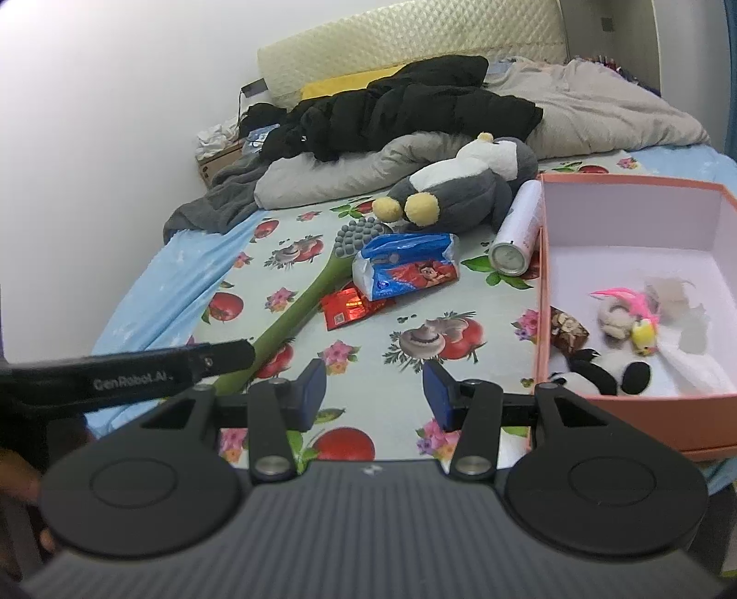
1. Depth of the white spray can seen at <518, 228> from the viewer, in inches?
Close to 17.3 inches.
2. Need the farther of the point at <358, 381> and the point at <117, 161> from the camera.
The point at <117, 161> lies farther out.
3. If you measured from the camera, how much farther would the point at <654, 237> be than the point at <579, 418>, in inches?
The point at <654, 237> sits 12.1 inches further back.
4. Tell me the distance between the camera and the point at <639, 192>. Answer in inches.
About 13.9 inches.
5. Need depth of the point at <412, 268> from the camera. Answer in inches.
I'd estimate 18.9 inches.
